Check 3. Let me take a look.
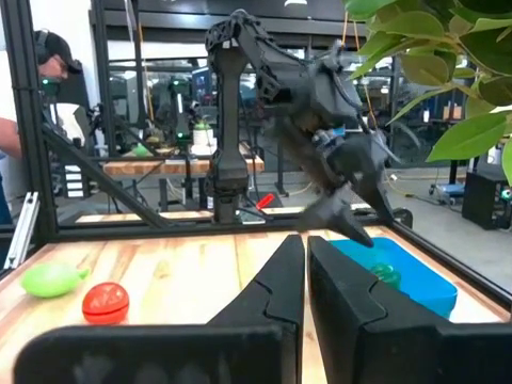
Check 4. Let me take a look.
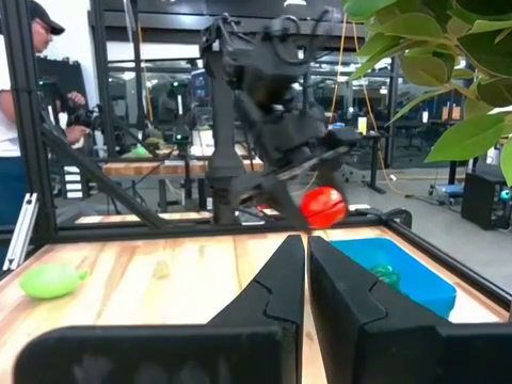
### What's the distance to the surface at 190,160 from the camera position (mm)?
1710 mm

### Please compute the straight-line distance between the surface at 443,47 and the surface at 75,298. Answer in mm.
540 mm

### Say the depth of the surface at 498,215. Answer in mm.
3150 mm

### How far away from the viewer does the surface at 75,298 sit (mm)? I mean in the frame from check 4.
512 mm

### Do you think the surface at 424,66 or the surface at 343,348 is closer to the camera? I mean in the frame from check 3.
The surface at 343,348

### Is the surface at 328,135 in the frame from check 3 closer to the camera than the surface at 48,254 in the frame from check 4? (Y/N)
Y

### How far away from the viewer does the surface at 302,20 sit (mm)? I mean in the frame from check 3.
4659 mm

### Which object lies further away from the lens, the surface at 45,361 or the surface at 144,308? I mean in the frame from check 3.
The surface at 144,308

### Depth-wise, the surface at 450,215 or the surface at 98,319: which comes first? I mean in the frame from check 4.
The surface at 98,319

